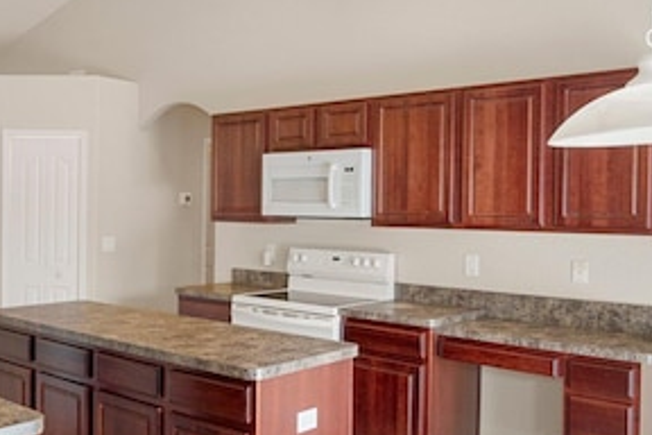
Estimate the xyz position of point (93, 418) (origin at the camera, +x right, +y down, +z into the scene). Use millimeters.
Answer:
(-1013, 876, 3153)

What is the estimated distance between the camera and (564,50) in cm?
429

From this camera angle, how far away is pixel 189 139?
6837 mm

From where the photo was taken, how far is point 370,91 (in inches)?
196

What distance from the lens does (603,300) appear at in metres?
4.21

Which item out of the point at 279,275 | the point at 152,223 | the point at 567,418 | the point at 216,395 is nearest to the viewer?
the point at 216,395

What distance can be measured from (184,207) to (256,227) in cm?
142

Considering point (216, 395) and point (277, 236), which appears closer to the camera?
point (216, 395)

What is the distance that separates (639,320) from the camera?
13.5ft

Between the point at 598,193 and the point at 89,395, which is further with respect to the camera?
the point at 598,193

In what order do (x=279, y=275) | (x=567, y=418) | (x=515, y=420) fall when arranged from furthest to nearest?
(x=279, y=275) → (x=515, y=420) → (x=567, y=418)

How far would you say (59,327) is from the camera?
322 cm

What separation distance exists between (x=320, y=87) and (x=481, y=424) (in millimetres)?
2365

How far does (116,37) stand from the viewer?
6.30m

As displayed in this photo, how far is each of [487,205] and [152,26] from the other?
10.8ft

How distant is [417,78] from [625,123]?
9.53 ft

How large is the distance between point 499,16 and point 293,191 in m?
1.58

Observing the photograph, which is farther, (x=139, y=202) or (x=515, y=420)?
(x=139, y=202)

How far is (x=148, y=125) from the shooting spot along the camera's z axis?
6.32m

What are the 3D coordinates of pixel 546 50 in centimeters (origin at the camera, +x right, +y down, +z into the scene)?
(116, -90, 436)

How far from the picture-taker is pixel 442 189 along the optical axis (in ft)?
14.5

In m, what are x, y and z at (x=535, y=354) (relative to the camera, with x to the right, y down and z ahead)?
(0.99, 0.67, 3.90)

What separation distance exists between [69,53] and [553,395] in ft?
16.0
